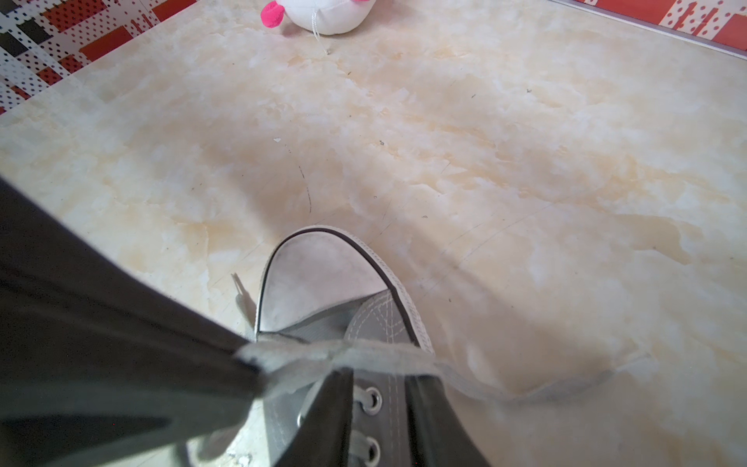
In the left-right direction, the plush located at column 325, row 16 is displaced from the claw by 55 mm to the left.
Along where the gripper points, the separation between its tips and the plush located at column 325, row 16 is 270 mm.
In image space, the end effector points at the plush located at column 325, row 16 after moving up.
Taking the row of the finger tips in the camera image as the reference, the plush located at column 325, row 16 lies above it.
